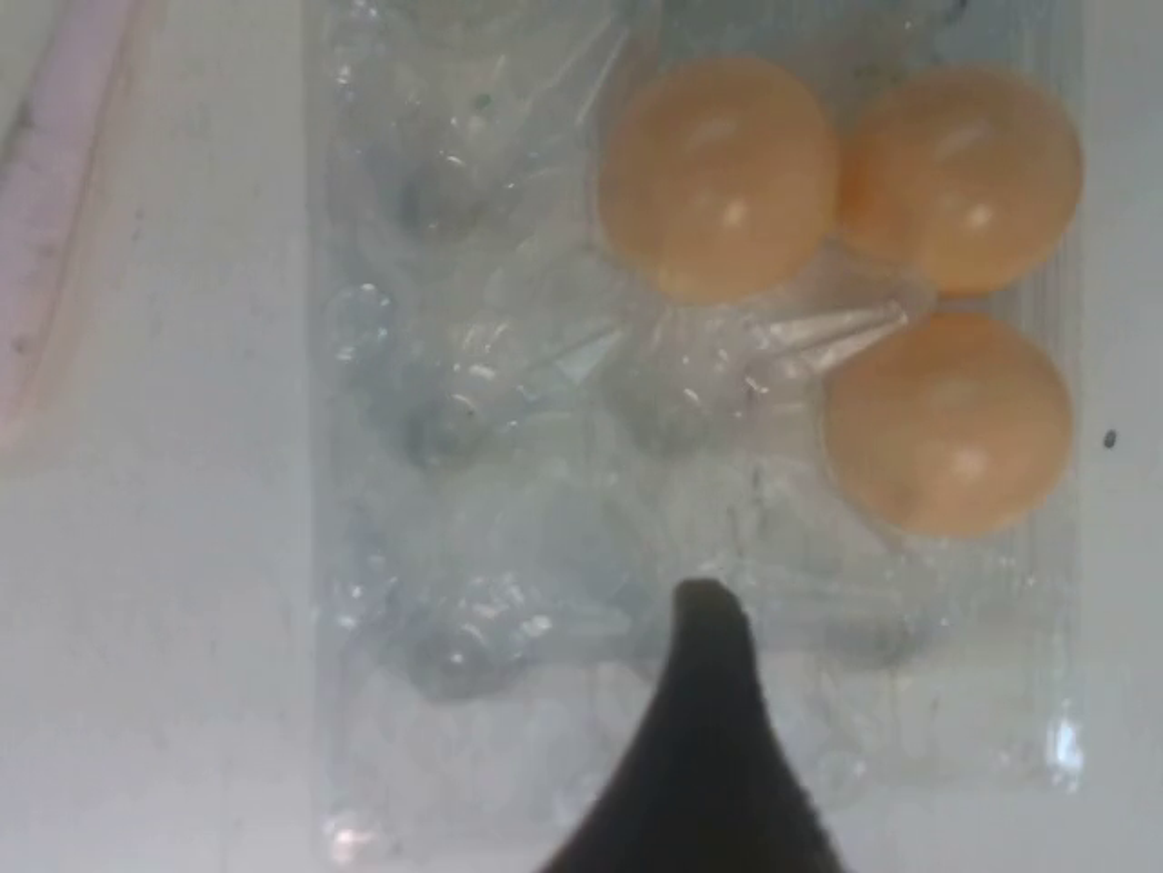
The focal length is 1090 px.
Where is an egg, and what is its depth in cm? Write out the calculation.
Location: (720, 168)
Opposite edges: (718, 59), (718, 302)
Size in pixels = 302 - 59 = 243 px
Physical size ~ 4.7 cm
Distance = focal length * physical size / size in pixels = 1090 * 4.7 / 243 = 21.1 cm
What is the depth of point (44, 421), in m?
0.232
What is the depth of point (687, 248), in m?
0.217
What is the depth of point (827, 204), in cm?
22.3
